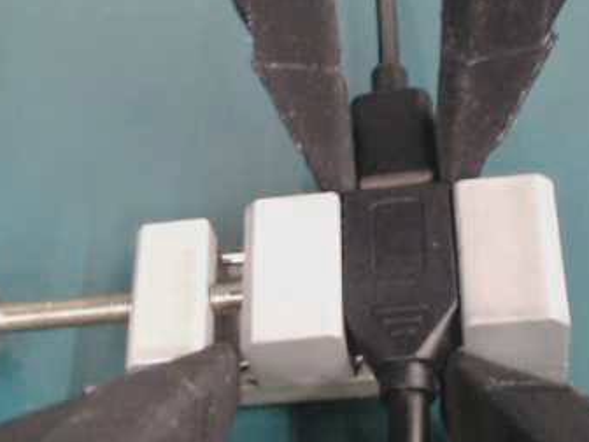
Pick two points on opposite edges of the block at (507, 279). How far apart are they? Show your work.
Actual size ≈ 1.5 cm
Opposite edges: (459, 283), (564, 276)
Size in the image = √((564 - 459)² + (283 - 276)²) = 105 px
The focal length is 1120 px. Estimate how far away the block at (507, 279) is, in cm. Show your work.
Distance from the camera = focal length · actual size / size in the image = 1120 · 1.5 / 105 = 16.0 cm
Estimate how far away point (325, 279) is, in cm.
15.9
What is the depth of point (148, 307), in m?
0.162
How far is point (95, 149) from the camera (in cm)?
20.4
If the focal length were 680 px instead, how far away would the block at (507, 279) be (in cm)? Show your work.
Distance from the camera = focal length · actual size / size in the image = 680 · 1.5 / 105 = 9.7 cm
